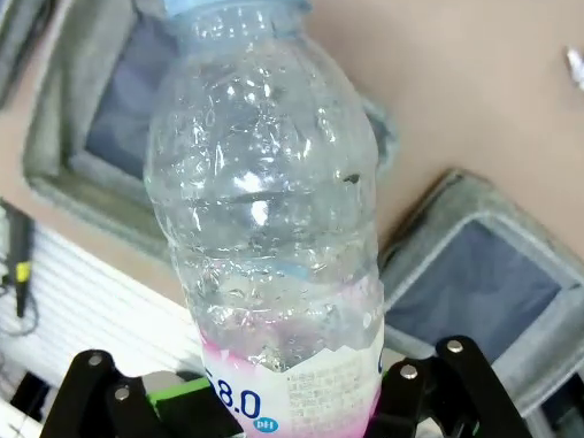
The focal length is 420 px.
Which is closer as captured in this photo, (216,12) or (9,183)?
(216,12)

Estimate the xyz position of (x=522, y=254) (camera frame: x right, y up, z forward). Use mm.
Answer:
(262, -40, 428)

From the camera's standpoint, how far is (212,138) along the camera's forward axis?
82 millimetres

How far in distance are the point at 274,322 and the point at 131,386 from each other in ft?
0.150

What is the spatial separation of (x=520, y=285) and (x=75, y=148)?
1.694ft

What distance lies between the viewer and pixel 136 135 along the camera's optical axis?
385mm

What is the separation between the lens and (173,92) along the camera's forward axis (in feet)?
0.291

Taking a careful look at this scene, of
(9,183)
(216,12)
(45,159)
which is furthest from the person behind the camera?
(9,183)

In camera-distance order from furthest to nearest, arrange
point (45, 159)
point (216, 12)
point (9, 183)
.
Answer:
point (9, 183) → point (45, 159) → point (216, 12)

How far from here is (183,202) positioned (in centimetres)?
8.5

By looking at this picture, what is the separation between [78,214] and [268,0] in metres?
0.326

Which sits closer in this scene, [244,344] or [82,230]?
[244,344]

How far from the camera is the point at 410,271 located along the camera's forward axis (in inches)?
13.57

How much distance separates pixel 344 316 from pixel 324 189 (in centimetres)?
2.8

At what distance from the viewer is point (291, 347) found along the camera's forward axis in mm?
86

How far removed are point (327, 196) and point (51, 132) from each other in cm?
37.9

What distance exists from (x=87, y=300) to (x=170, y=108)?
26.55 inches

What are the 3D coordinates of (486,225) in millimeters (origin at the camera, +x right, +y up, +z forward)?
(206, -7, 412)

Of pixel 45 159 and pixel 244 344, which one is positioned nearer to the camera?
pixel 244 344

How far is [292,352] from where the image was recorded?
86 millimetres

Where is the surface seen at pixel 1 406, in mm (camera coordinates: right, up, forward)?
(-564, -374, 629)

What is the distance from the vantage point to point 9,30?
12.06 inches

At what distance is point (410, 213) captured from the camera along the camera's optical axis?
1.375ft
